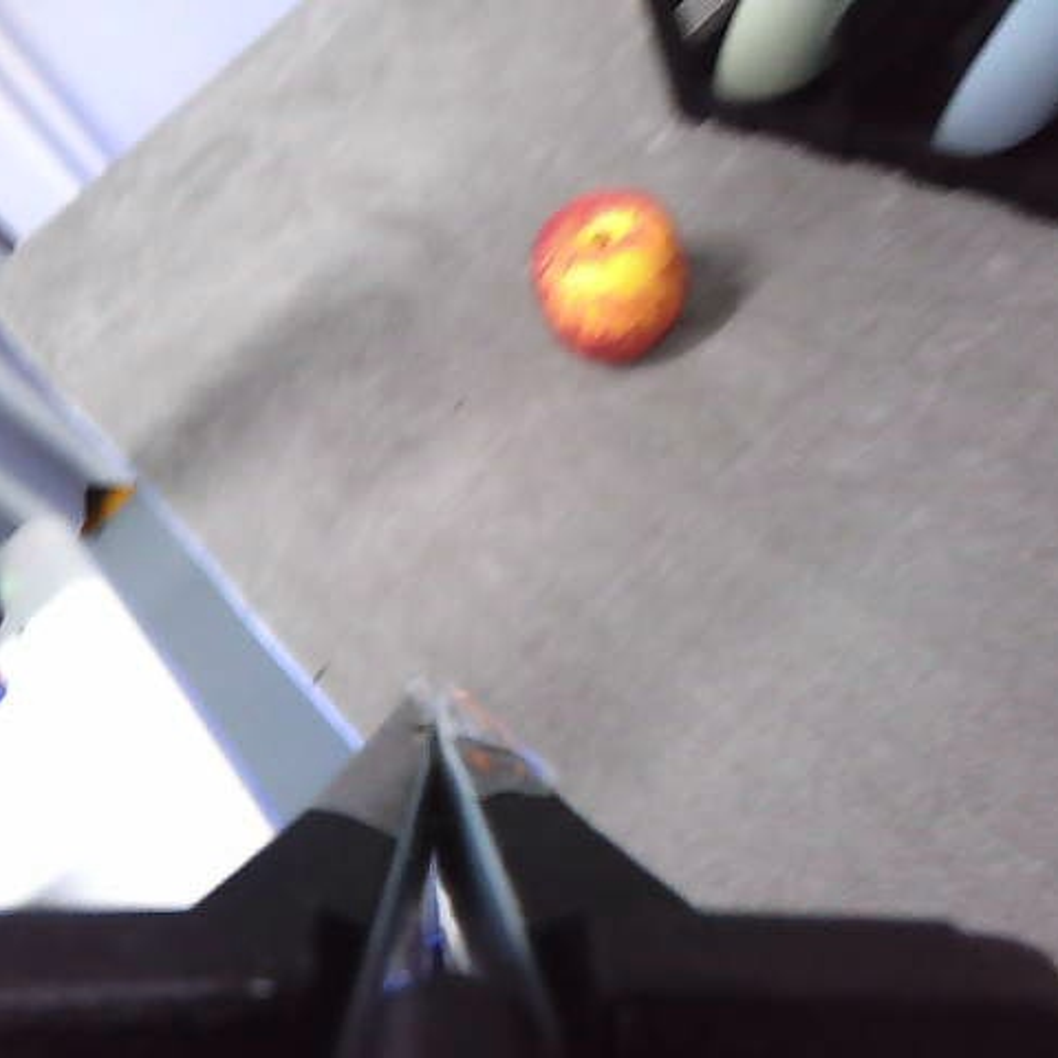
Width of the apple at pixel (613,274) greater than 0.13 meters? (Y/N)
N
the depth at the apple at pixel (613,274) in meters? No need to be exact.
0.44
